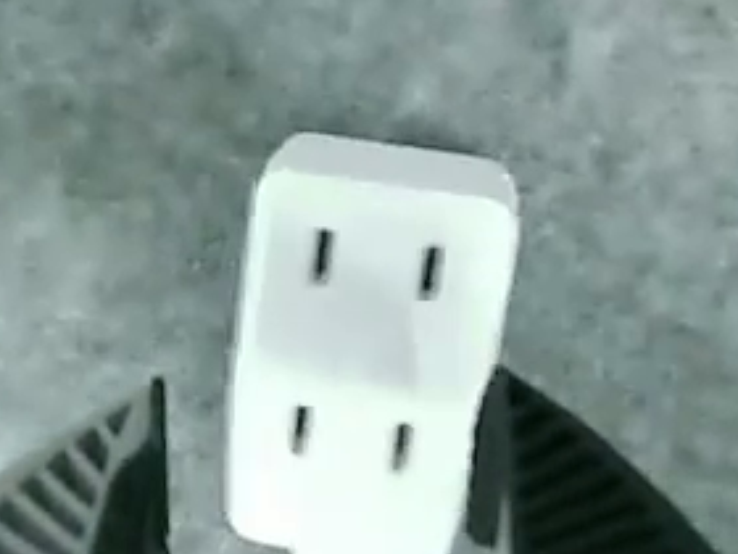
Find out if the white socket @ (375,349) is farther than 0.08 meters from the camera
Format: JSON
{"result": true}

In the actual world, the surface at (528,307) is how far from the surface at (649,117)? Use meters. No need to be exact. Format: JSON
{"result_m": 0.03}

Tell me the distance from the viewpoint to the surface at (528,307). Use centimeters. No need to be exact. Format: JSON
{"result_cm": 15}

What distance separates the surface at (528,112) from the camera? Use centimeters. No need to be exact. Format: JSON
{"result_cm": 14}

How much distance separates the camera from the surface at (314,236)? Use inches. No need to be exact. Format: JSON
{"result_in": 5}

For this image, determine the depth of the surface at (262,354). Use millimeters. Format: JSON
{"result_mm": 138}

